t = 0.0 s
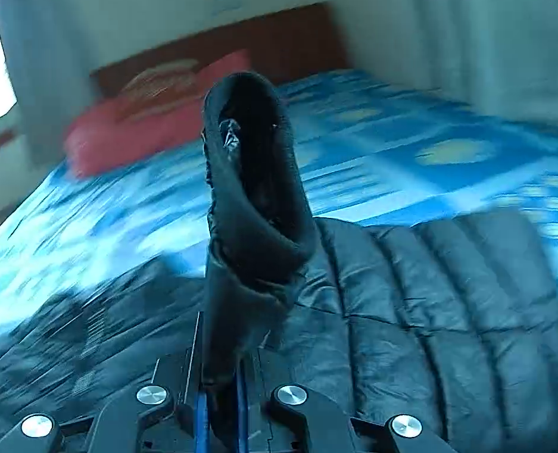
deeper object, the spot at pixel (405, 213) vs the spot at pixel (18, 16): The spot at pixel (18, 16).
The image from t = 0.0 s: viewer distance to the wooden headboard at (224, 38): 1.5 metres.
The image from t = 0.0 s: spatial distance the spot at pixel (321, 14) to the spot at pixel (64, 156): 1.4 metres.
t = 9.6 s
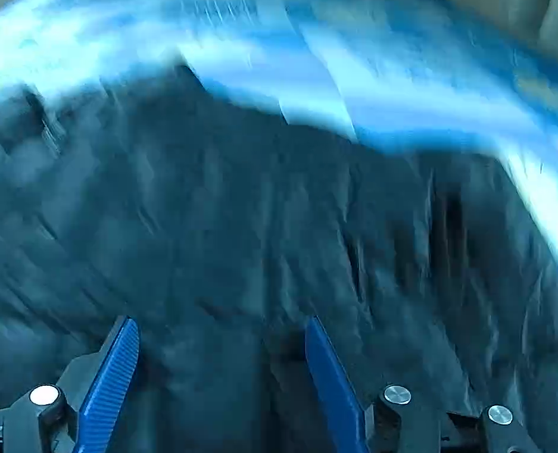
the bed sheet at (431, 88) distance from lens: 0.3 metres.
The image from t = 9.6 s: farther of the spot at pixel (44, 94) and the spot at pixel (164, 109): The spot at pixel (44, 94).
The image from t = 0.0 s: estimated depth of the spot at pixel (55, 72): 1.3 metres.
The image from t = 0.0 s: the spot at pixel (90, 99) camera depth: 1.4 metres.
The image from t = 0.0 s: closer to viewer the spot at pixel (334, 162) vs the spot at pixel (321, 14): The spot at pixel (334, 162).
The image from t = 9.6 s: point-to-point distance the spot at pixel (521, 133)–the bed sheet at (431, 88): 0.1 metres.
